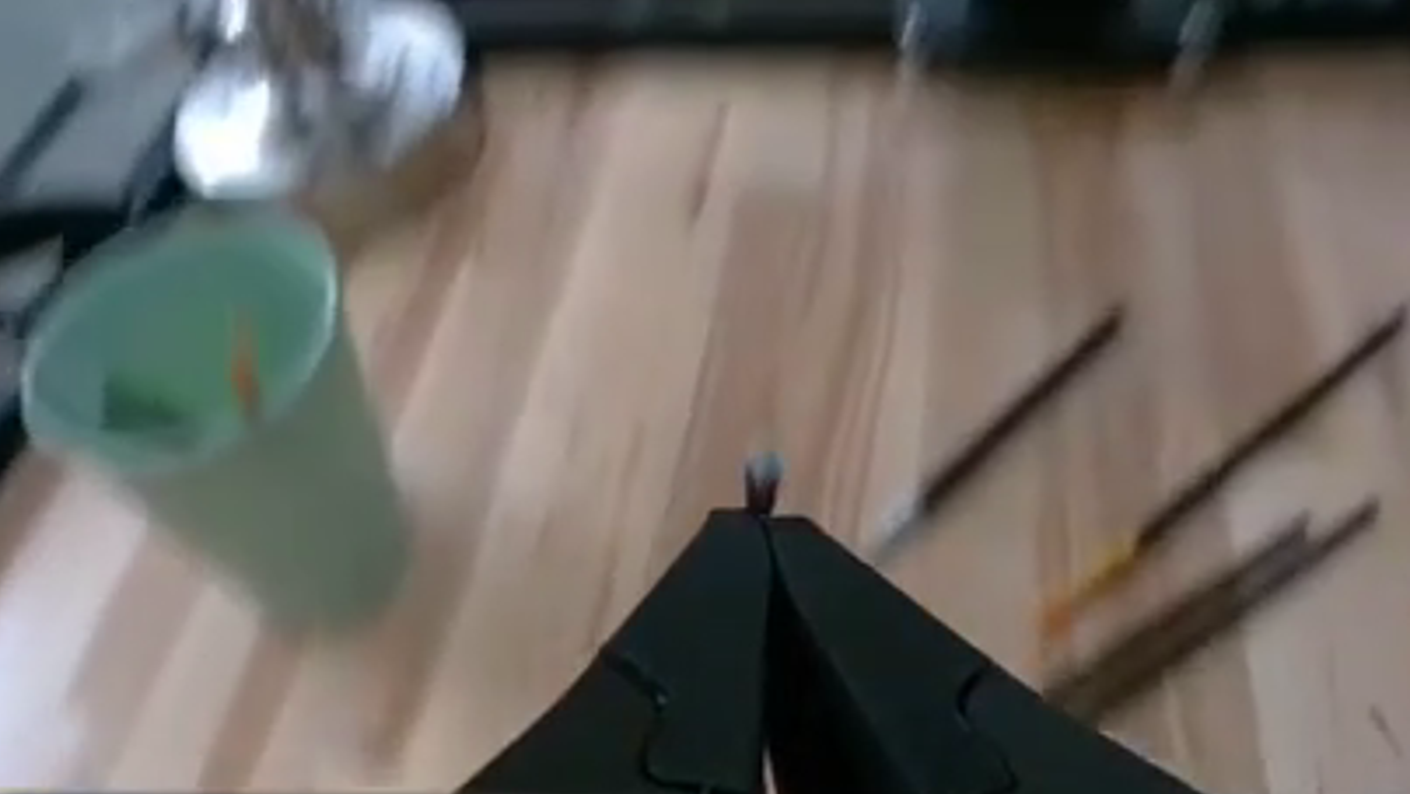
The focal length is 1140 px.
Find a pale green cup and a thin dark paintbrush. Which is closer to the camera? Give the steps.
Pale green cup: pixel (267, 484), depth: about 28.1 cm
Thin dark paintbrush: pixel (911, 515), depth: about 34.1 cm
Comparison: 28.1 < 34.1
Closer to the camera: pale green cup
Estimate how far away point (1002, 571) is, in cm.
32.6
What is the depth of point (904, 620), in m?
0.082
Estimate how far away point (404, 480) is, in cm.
38.2
